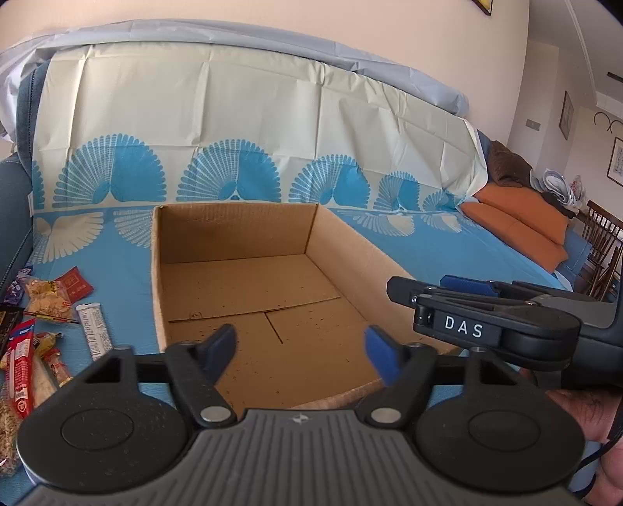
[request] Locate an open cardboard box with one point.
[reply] (234,230)
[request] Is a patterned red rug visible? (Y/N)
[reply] N
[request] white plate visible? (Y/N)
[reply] N
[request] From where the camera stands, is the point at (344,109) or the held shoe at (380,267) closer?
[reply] This photo doesn't show any held shoe.
